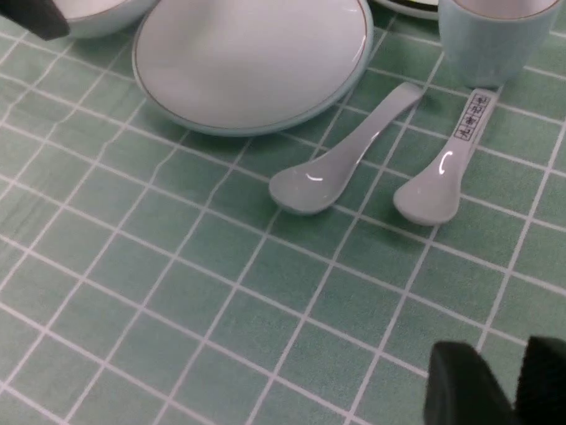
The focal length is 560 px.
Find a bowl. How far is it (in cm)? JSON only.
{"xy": [99, 19], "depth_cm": 44.5}
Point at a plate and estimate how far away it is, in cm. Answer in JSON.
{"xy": [249, 64], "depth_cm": 42.7}
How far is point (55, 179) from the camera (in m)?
0.414
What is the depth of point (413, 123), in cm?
39.8
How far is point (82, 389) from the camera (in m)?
0.337
